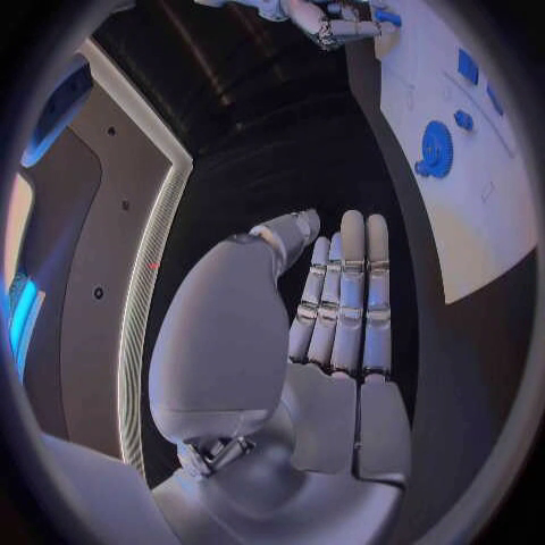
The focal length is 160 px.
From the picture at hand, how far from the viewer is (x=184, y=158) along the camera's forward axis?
1.304m

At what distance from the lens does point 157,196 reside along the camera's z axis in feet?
3.792

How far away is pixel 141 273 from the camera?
1030 mm

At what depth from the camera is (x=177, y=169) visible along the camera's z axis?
1.271 metres

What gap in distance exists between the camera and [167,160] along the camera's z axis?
1187 mm

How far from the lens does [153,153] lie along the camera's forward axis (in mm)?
1058

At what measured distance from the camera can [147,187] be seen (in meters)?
1.062

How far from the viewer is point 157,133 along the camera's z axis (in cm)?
102.8

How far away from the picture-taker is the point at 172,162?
122.9 cm
